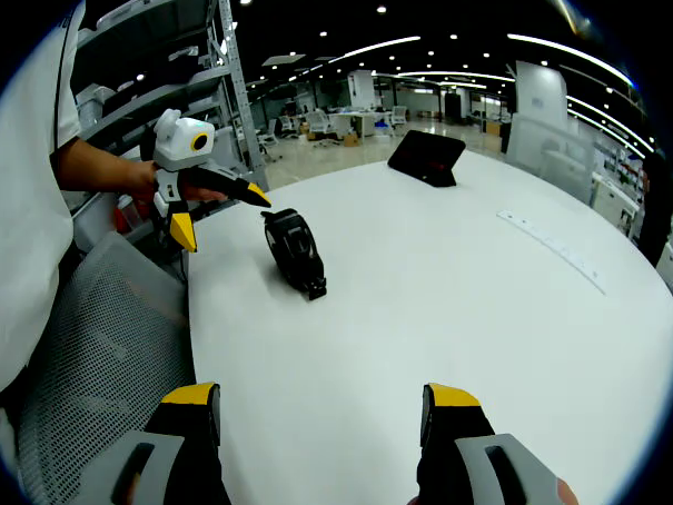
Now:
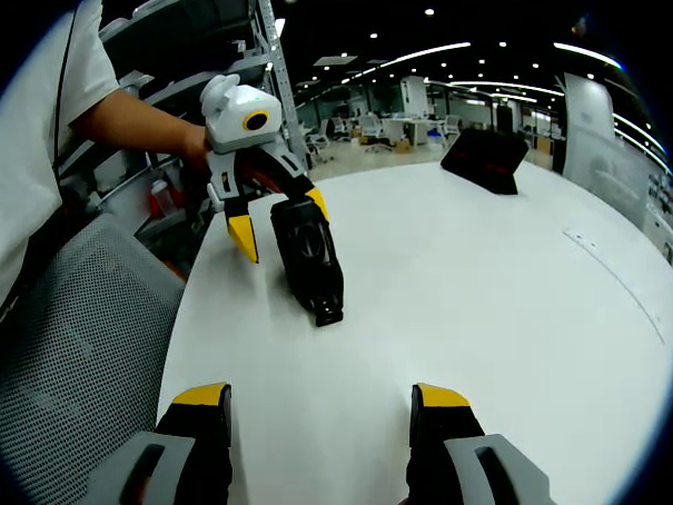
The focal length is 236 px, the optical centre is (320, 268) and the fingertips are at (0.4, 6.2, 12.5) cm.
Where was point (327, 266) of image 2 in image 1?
[311, 258]
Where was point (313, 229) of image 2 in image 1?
[301, 233]
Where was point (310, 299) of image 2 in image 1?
[303, 282]
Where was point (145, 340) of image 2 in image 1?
[169, 339]
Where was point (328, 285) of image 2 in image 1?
[315, 269]
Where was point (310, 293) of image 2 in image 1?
[303, 276]
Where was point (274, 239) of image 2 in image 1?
[264, 242]
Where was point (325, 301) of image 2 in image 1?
[312, 282]
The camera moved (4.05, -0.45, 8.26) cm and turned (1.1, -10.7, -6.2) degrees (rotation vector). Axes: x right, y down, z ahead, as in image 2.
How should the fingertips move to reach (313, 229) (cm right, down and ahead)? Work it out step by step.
Match in image 1: (301, 233)
Lens distortion: small
Without the rotation = (301, 233) rotated by (-1.1, 10.7, 6.2) degrees = (349, 238)
Parallax in x = 349 - 313 = 36 px
Pixels from centre = 349 - 320 = 29 px
Depth = (focal length * move right - pixels from centre * move ahead) / parallax = (236 * 4.05 - 29 * 8.26) / 36 = (955.8 - 239.54) / 36 = 716.26 / 36 = 19.9 cm
Right of the camera = (x - centre x) * depth / focal length = (313 - 320) * 19.9 / 236 = -0.6 cm
Down from the camera = (y - centre y) * depth / focal length = (229 - 268) * 19.9 / 236 = -3.3 cm
Offset = (right, down, depth) - fingertips = (-0.6, -3.3, 19.9) - (0.4, 6.2, 12.5) = (-1.0, -9.5, 7.4) cm
Between the fingers? no
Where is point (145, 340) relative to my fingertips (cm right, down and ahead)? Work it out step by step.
Match in image 1: (169, 339)
Lens distortion: too large to triangulate
Depth by eye ~ 20.3 cm
Right of the camera ~ -19.8 cm
Down from the camera ~ 8.1 cm
Offset = (right, down, depth) - fingertips = (-19.8, 8.1, 20.3) - (0.4, 6.2, 12.5) = (-20.2, 1.9, 7.8) cm
Between the fingers? no
